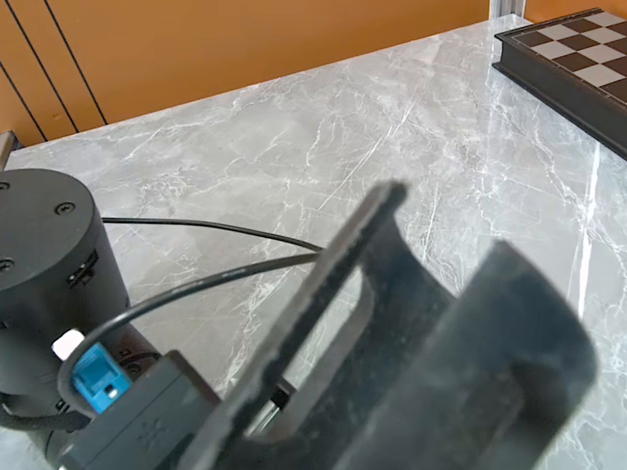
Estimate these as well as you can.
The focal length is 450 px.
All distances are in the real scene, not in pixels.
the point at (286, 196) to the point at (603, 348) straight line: 0.278 meters
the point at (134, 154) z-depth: 0.526 meters
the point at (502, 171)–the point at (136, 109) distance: 0.478 meters
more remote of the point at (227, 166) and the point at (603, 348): the point at (227, 166)
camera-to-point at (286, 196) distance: 0.427 meters
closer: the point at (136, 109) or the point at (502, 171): the point at (502, 171)
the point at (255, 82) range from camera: 0.649 meters
